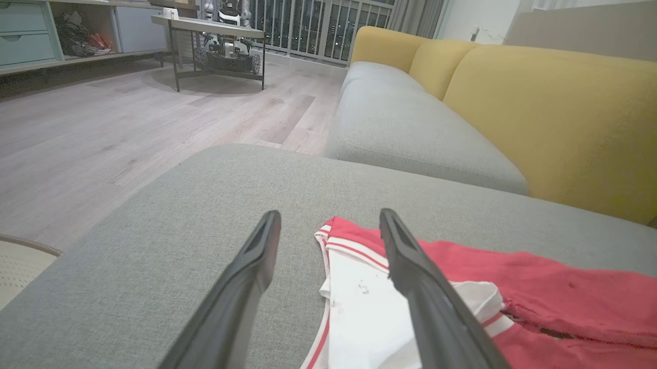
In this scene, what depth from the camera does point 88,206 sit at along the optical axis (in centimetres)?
75.2

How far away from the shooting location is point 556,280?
0.256 m

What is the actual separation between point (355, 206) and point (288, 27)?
403.6cm

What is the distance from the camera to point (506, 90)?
92.8 cm

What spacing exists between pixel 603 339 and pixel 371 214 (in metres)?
0.253

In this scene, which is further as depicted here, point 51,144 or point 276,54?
point 276,54

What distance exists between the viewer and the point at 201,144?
47.58 inches

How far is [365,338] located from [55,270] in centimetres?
28.8

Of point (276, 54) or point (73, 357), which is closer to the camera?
point (73, 357)

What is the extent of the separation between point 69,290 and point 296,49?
4.129 metres

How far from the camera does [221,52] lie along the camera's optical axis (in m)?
2.595

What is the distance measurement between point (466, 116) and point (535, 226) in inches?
38.85

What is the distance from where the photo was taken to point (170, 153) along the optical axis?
3.575 ft

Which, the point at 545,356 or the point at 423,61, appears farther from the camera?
the point at 423,61

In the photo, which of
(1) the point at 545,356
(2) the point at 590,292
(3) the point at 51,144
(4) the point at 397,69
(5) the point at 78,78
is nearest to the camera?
(1) the point at 545,356

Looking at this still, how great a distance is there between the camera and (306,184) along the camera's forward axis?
1.223 ft

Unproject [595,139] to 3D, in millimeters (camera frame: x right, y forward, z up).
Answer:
(628, 561, 132)

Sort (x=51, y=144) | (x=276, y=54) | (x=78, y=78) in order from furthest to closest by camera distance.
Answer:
(x=276, y=54) > (x=78, y=78) > (x=51, y=144)

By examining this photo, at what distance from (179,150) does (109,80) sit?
1.308 metres

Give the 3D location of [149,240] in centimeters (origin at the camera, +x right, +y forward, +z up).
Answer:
(-18.4, 25.2, -4.6)

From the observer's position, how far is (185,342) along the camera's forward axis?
0.187 ft

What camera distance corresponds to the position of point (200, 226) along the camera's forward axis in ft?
0.897

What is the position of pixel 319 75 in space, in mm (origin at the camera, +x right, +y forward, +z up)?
(-132, 3371, 1621)
